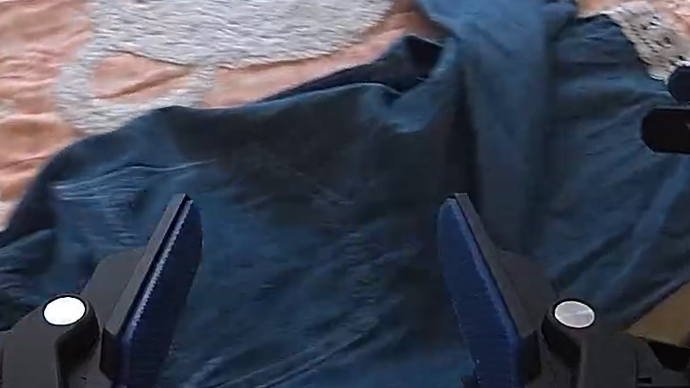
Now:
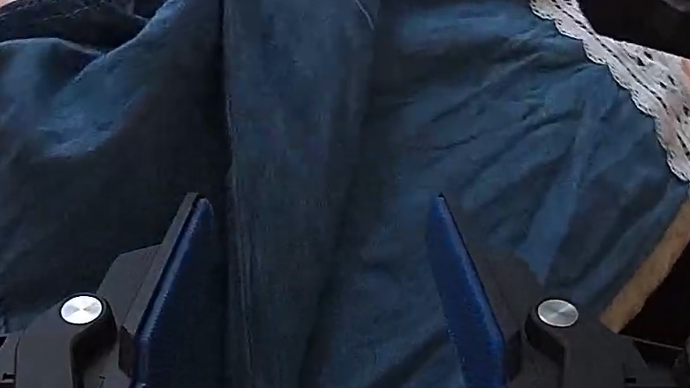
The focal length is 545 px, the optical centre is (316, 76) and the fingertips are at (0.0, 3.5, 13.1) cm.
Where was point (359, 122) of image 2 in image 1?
[542, 139]
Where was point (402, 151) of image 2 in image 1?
[569, 155]
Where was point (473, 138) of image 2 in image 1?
[609, 149]
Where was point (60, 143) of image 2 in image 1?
[400, 129]
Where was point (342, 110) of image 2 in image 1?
[533, 131]
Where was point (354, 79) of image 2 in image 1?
[538, 115]
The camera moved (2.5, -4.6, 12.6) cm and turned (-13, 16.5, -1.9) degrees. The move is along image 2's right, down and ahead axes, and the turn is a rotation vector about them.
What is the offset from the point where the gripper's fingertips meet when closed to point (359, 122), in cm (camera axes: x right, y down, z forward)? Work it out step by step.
In image 1: (542, 139)
Lens distortion: large, but it has little effect on this depth
Corrected for the turn = (542, 139) rotated by (13, -16.5, 1.9) degrees = (373, 18)
Disparity in y = 18 - 122 = -104 px
Pixels from centre = 18 - 76 = -58 px
Depth = (focal length * move down - pixels from centre * move ahead) / disparity = (545 * (-4.6) - (-58) * 12.6) / (-104) = (-2507 - (-730.8)) / (-104) = -1776.2 / (-104) = 17.1 cm
Right of the camera = (x - centre x) * depth / focal length = (359 - 316) * 17.1 / 545 = 1.3 cm
Down from the camera = (y - centre y) * depth / focal length = (122 - 76) * 17.1 / 545 = 1.4 cm
From the fingertips = (right, down, depth) - fingertips = (1.3, 1.4, 17.1) - (0.0, 3.5, 13.1) = (1.3, -2.1, 4.0) cm
Between the fingers? no
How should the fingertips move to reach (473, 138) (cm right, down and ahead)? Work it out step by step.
In image 1: (609, 149)
Lens distortion: too large to triangulate
Estimated depth: about 19.7 cm
Right of the camera: about 5.9 cm
Down from the camera: about 2.3 cm
From the fingertips = (right, down, depth) - fingertips = (5.9, 2.3, 19.7) - (0.0, 3.5, 13.1) = (5.9, -1.2, 6.6) cm
Between the fingers? no
